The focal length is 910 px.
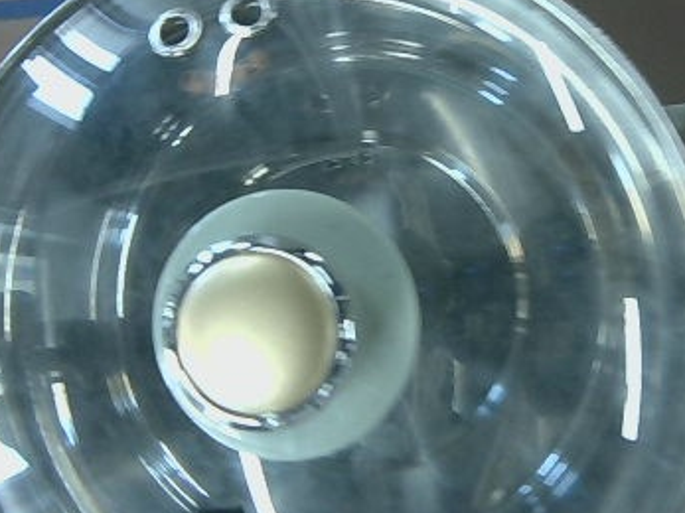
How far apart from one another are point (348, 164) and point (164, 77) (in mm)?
71

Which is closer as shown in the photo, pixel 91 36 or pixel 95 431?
pixel 91 36

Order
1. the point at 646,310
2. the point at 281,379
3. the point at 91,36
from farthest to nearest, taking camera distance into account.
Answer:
the point at 91,36
the point at 646,310
the point at 281,379

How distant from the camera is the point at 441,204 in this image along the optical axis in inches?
12.95

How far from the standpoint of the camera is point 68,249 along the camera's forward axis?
0.318 meters

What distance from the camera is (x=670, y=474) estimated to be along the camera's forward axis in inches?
10.23

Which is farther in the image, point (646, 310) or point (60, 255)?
point (60, 255)

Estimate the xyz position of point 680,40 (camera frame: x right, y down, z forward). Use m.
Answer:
(0.146, -0.094, 0.377)

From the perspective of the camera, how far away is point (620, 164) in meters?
0.265

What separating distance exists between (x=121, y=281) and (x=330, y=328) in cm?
13.8

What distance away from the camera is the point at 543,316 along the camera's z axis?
315 mm

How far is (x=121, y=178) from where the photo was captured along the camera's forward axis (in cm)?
32.2

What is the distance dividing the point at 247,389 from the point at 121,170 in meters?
0.135

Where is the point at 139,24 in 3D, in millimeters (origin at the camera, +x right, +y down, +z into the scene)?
(-64, -74, 294)

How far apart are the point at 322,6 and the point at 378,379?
5.01 inches

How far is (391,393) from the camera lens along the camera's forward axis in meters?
0.235

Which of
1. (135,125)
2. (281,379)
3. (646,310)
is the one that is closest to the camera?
(281,379)

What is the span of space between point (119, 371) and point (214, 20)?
4.89 inches

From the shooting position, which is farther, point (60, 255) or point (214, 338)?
point (60, 255)

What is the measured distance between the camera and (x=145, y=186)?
1.068 ft

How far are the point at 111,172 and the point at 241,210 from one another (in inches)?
3.78

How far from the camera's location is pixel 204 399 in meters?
0.217

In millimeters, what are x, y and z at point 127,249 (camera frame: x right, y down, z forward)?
(-74, -3, 328)
